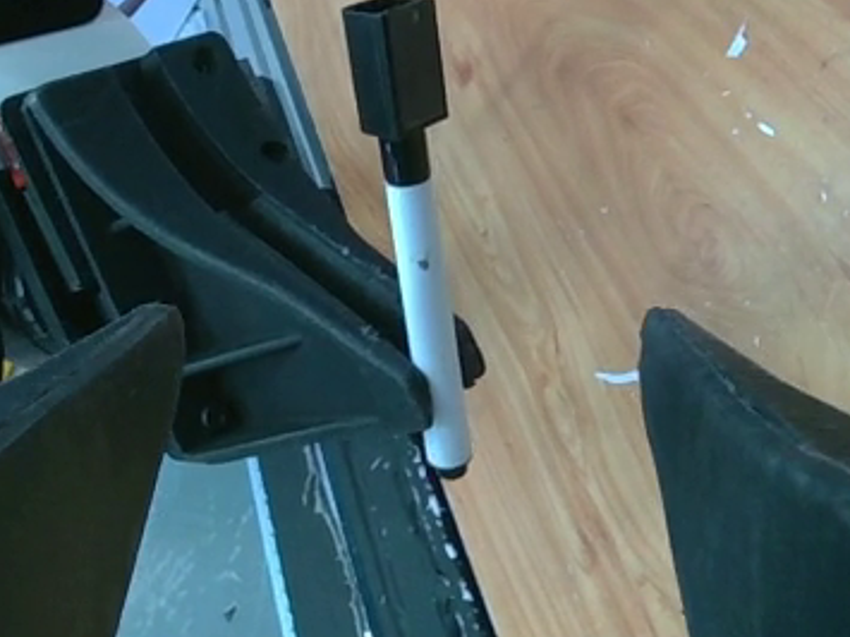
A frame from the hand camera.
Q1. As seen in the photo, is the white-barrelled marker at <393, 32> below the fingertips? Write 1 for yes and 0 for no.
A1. 0

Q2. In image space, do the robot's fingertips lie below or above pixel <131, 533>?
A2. above

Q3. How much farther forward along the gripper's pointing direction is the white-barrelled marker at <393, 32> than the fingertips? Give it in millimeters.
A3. 41 mm

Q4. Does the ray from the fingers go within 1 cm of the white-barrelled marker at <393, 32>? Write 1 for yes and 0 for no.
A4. 0

